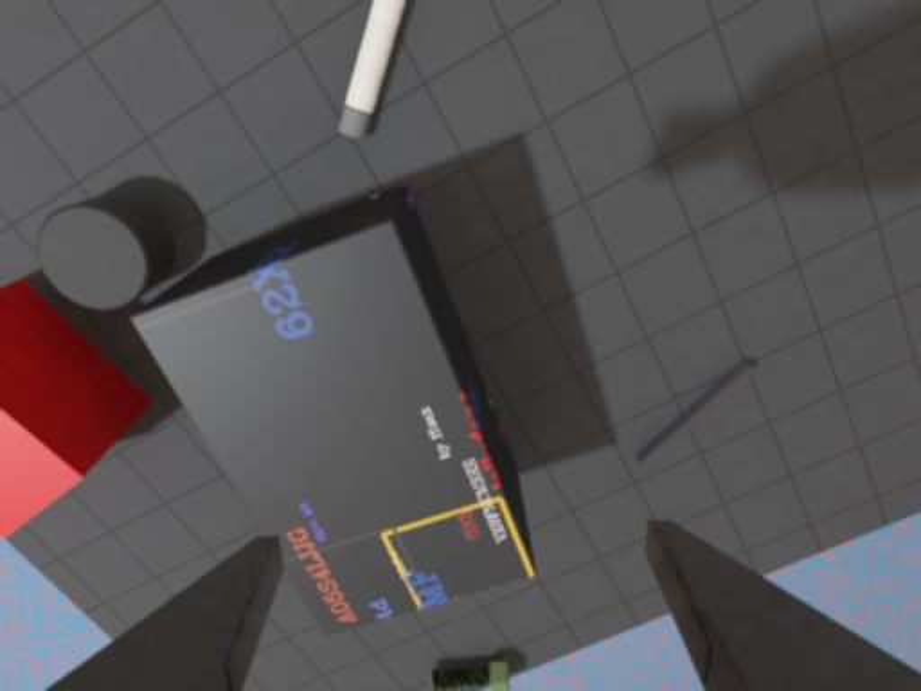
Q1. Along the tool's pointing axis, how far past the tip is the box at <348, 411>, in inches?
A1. 4 in

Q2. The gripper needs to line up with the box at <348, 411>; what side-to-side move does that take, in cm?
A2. Left 4 cm

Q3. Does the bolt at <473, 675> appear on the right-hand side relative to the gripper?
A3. Yes

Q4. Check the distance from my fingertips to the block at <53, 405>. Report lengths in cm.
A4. 21 cm

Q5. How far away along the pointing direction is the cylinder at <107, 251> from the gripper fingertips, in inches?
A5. 6 in

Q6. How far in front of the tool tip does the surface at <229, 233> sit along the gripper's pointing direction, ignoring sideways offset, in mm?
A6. 176 mm

